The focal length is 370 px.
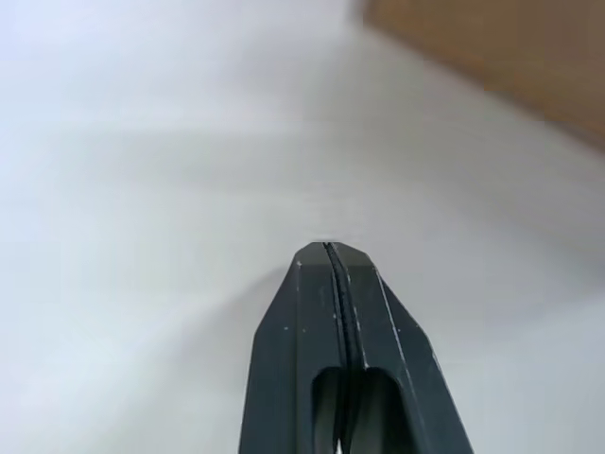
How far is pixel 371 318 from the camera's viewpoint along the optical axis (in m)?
0.06

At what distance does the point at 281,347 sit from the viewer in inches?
2.48

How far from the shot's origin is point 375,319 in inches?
2.52

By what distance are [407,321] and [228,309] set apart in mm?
51

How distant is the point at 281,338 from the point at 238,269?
0.04 metres

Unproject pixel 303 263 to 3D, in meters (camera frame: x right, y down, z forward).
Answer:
(0.000, 0.007, 0.079)

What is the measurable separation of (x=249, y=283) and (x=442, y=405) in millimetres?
59

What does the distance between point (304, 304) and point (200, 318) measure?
0.134 feet

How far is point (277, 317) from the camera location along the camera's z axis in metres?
0.07

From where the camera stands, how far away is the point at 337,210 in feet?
0.36

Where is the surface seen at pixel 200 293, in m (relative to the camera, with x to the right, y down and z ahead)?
(-0.027, 0.017, 0.099)

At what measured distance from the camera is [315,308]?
0.218ft

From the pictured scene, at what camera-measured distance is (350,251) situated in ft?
0.29

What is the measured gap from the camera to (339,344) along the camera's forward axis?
0.06 metres

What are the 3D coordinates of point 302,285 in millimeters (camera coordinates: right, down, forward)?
(0, 11, 72)

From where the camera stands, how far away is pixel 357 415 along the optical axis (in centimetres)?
6.1
